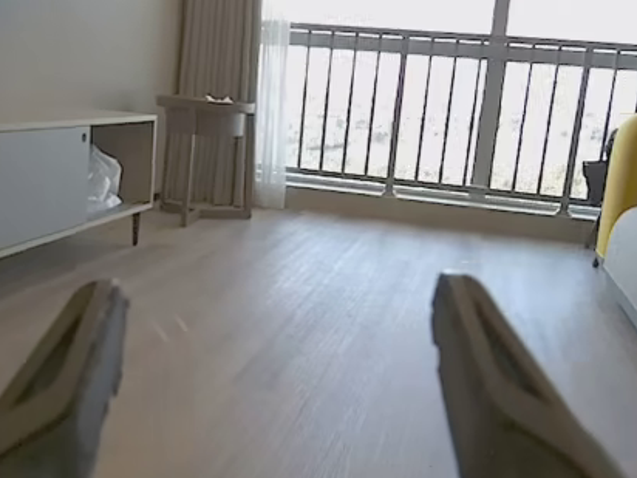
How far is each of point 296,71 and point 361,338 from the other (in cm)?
202.7

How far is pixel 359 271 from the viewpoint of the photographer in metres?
2.642

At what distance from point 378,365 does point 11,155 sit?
1.049 meters

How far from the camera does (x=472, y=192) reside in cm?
361.7

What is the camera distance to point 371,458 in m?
1.415

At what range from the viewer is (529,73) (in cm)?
352.4

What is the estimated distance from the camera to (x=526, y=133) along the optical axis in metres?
3.564

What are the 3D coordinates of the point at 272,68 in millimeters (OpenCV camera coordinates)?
(-213, -796, 3554)

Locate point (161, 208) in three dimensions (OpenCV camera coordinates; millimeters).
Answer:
(-690, -133, 3349)

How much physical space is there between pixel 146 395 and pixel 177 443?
0.198m

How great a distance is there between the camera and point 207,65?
140.70 inches

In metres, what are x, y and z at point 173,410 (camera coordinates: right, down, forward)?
(-0.285, 0.337, 1.530)

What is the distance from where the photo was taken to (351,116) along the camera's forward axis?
3719 millimetres

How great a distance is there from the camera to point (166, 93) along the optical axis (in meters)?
3.536

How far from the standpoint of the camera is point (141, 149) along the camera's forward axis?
8.775ft

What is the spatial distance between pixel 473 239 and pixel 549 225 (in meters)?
0.375
